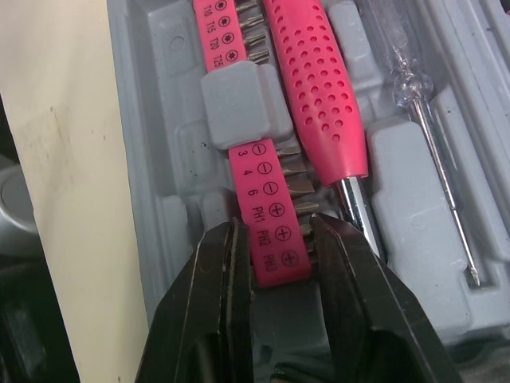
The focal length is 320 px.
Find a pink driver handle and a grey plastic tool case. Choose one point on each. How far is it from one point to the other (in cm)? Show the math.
Pink driver handle: at (324, 108), depth ≈ 10.4 cm
Grey plastic tool case: at (183, 193), depth ≈ 12.2 cm
Difference in the image plane ≈ 5.8 cm
Depth difference = 12.2 - 10.4 = 1.8 cm
Total distance = √(difference in the image plane² + depth difference²) = √(5.8² + 1.8²) = 6.1 cm
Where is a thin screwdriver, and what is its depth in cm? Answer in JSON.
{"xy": [395, 41], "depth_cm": 11.3}
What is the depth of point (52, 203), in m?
0.144
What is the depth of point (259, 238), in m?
0.101
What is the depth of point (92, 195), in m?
0.142
